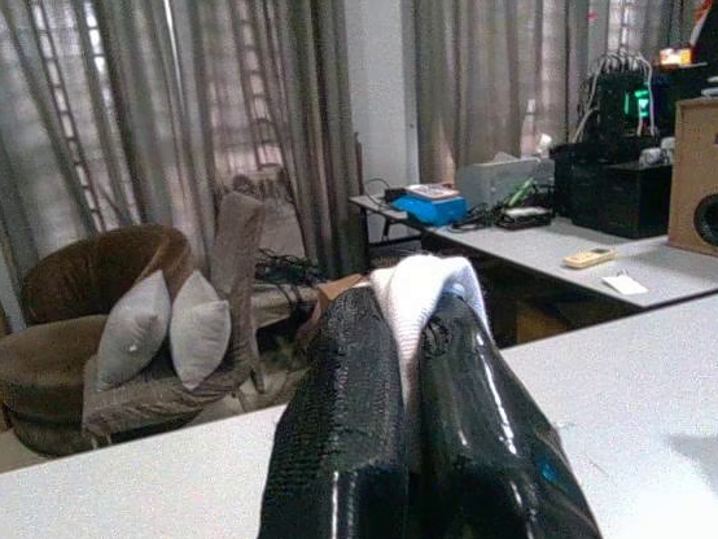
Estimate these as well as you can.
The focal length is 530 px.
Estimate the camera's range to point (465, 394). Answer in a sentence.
The z-distance from the camera to point (465, 394) is 0.066 metres.
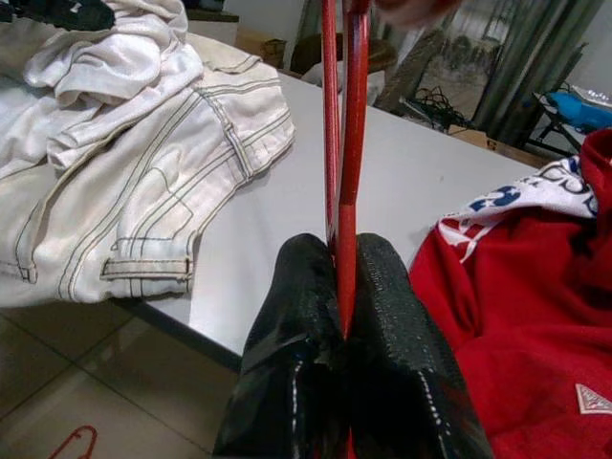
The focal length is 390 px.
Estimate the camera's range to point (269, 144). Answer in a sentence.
The z-distance from the camera to point (269, 144) is 0.435 metres.
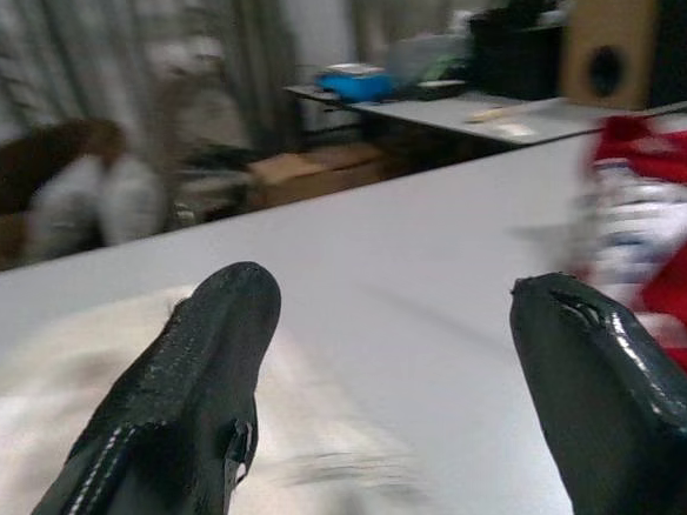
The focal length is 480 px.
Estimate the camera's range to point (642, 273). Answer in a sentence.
The z-distance from the camera to point (642, 273) is 0.335 metres.
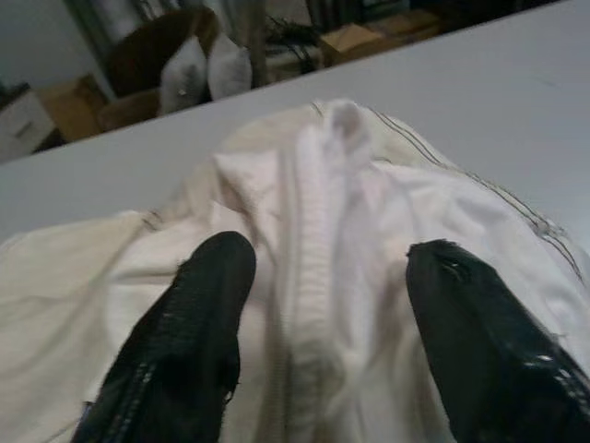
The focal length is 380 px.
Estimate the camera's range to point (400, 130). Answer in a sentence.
The z-distance from the camera to point (400, 130) is 0.264 metres.
